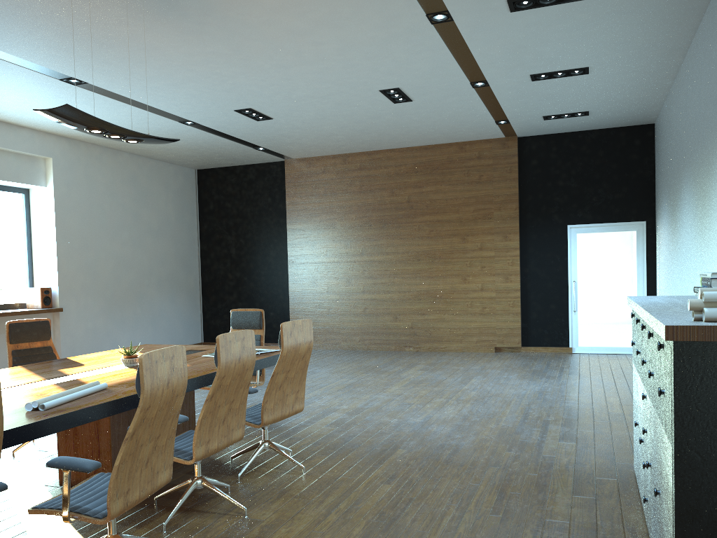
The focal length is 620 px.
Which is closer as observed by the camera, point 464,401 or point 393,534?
point 393,534

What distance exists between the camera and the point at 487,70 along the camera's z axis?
705 cm

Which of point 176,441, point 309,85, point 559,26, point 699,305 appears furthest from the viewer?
point 309,85

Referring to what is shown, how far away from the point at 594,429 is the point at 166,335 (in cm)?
870

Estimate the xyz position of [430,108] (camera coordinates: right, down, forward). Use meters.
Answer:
(1.01, -2.63, 8.65)

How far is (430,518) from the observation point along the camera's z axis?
365 cm

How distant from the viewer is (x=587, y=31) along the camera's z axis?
236 inches

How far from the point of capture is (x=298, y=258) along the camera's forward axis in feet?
39.7

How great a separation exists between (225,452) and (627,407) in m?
4.05

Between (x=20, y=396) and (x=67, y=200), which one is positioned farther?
(x=67, y=200)

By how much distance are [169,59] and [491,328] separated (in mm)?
6868

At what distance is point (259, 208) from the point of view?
40.9ft

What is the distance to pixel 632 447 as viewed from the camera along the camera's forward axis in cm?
494

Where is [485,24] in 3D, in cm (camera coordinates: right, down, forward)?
(117, -252, 572)

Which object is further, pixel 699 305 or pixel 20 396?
pixel 20 396

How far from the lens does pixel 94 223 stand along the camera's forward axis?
33.7 ft

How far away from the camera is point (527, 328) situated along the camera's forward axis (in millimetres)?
10751

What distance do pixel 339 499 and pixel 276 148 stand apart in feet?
26.7

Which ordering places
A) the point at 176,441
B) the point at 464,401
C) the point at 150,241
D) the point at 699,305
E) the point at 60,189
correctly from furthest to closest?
the point at 150,241 → the point at 60,189 → the point at 464,401 → the point at 176,441 → the point at 699,305

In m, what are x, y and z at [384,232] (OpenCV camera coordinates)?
(0.49, -1.20, 11.47)

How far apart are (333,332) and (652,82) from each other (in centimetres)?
678

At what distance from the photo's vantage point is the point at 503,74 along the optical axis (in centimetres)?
722

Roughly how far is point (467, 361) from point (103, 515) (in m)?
7.73
